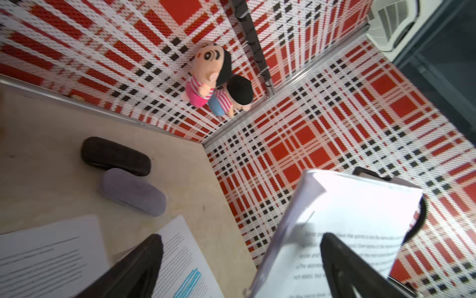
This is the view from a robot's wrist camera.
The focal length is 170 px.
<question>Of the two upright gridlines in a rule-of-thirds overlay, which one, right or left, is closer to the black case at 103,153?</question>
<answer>left</answer>
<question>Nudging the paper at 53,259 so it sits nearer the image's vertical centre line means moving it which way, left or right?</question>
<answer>right</answer>
